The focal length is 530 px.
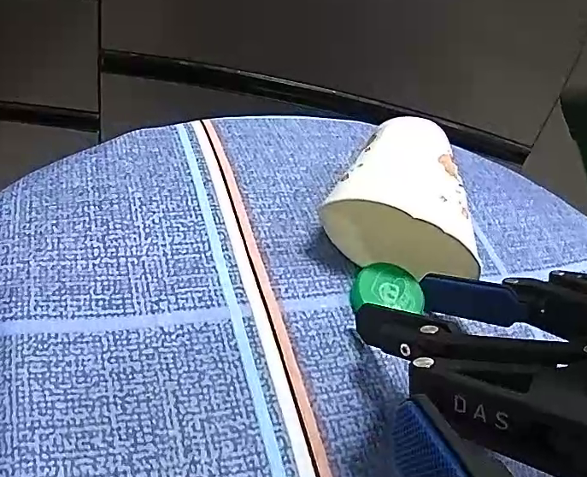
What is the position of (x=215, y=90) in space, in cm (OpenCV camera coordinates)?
(-10.8, -21.7, 74.0)

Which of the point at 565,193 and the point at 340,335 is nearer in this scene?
the point at 340,335

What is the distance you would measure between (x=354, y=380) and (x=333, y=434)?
0.03 metres

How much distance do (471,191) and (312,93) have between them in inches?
17.51

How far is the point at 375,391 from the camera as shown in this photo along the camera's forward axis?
8.69 inches

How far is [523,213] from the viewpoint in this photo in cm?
34.3

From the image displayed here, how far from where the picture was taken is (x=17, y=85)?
727mm

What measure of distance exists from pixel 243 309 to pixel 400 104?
23.32 inches

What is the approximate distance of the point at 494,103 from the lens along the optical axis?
73.3 cm

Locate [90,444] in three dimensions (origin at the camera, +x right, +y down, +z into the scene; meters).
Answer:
(-0.072, 0.076, 0.171)

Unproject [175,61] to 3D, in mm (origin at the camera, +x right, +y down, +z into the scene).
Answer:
(-161, -255, 708)

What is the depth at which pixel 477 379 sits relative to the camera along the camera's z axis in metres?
0.15

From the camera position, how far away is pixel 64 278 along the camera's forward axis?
217mm

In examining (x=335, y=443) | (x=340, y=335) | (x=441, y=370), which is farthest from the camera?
(x=340, y=335)

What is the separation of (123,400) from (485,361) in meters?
0.13

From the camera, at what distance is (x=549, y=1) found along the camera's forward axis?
60.8 cm

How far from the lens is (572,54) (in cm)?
66.0

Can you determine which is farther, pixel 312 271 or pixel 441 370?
pixel 312 271

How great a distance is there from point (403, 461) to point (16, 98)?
837 millimetres

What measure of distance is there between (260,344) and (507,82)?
65.0cm

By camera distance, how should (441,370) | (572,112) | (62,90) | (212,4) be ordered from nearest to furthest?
(572,112) < (441,370) < (212,4) < (62,90)

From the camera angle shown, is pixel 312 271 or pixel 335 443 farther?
pixel 312 271

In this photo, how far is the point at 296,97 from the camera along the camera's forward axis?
747mm
